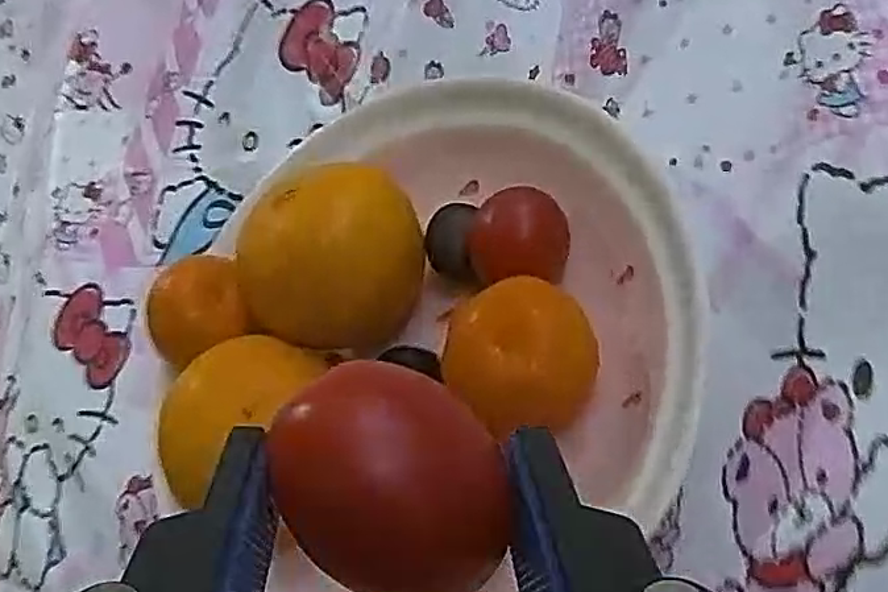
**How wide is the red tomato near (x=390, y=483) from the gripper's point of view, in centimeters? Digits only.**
3.9

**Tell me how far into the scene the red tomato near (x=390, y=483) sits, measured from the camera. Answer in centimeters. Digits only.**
11.0

